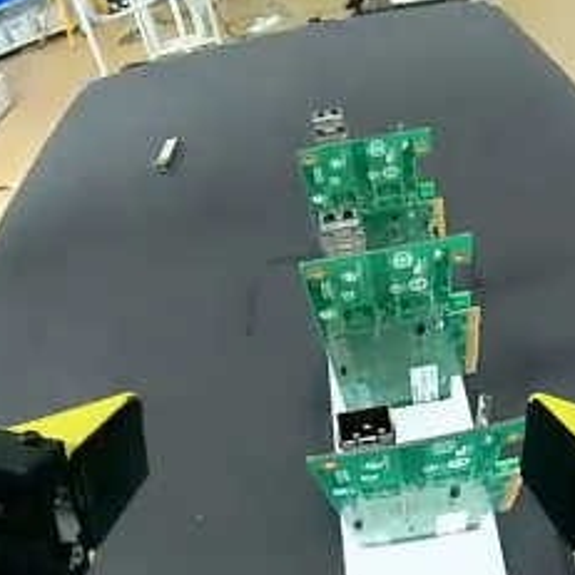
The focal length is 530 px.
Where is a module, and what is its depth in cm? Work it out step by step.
Position in the image: (399, 329)
Endpoints: (321, 339), (478, 312)
Size in the image = sqrt((478 - 321)**2 + (339 - 312)**2) = 159 px
Real size ~ 6.9 cm
Depth = focal length * real size / size in the image = 530 * 6.9 / 159 = 23.0 cm
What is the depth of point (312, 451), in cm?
28.5
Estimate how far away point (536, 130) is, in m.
0.485
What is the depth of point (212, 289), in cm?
39.6
